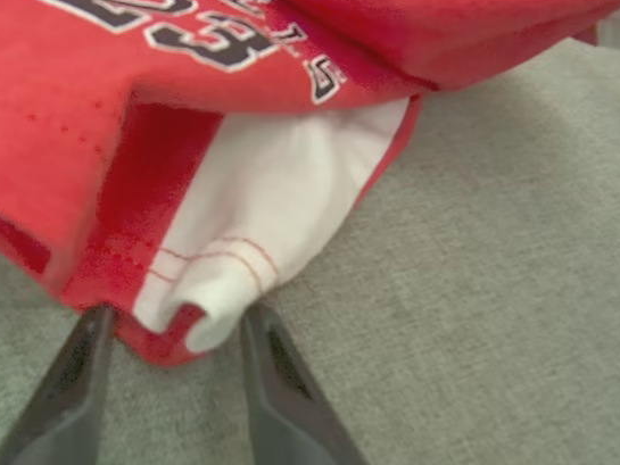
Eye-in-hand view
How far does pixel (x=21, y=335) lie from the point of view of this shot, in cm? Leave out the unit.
8.7
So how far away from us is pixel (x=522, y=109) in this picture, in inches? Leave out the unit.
8.2
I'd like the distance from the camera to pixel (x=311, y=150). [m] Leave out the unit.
0.115
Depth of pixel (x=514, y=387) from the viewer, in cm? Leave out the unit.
13.3
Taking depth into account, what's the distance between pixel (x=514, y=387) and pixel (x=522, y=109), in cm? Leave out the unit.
10.8
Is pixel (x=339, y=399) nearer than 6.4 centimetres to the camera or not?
Nope.
